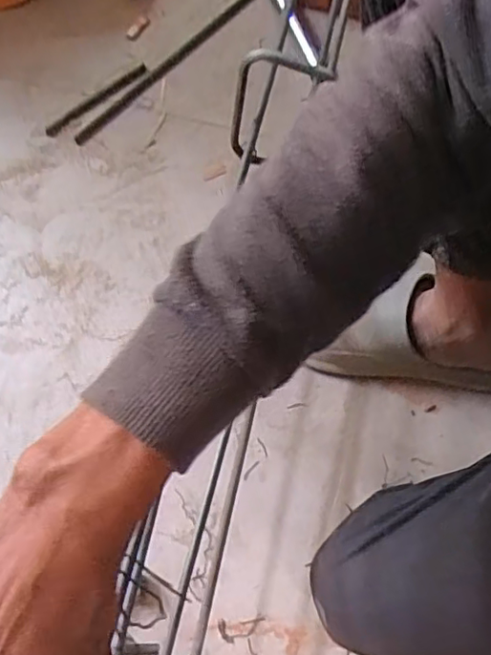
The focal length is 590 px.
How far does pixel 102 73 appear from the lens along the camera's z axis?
0.753 meters

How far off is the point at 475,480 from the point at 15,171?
0.588 m

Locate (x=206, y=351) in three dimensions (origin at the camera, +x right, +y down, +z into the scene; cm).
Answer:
(-1.5, 1.2, 23.6)

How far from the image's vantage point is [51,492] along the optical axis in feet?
0.744

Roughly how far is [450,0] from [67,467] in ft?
0.745

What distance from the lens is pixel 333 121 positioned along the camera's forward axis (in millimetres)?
251

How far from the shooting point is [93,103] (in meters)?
0.739

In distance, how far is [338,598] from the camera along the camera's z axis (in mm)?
434

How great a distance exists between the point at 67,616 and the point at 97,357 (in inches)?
15.78

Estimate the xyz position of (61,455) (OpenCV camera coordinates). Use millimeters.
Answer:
(-74, 54, 233)

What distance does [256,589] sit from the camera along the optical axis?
522 millimetres

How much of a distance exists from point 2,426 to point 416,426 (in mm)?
418

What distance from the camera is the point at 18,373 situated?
60.9cm

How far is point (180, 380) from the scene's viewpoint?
235 millimetres

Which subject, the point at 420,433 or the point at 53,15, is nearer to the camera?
the point at 420,433

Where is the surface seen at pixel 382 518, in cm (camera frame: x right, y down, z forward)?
(10.8, 15.2, 44.1)

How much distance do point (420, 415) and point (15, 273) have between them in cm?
45.5

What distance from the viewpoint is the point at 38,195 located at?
2.266ft

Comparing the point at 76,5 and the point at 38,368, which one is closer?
the point at 38,368

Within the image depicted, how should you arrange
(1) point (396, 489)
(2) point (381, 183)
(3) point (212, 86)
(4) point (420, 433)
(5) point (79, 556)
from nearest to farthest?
(5) point (79, 556) → (2) point (381, 183) → (1) point (396, 489) → (4) point (420, 433) → (3) point (212, 86)

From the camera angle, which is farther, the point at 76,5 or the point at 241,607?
the point at 76,5

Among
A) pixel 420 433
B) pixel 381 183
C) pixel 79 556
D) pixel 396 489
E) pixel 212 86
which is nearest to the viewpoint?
pixel 79 556

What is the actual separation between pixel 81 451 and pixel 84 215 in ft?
1.605
